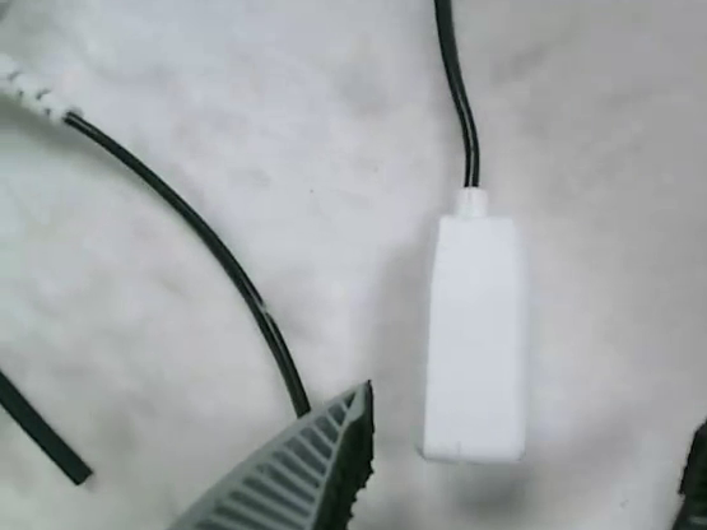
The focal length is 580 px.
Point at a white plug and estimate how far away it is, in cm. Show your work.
Location: (460, 367)
Edges: (429, 322), (526, 330)
Size in the image = sqrt((526 - 429)^2 + (330 - 322)^2) = 97 px
True size: about 2.2 cm
Depth = focal length * true size / size in the image = 580 * 2.2 / 97 = 13.2 cm
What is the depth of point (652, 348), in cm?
13.4
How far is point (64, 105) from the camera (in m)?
0.142
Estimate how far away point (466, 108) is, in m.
0.132
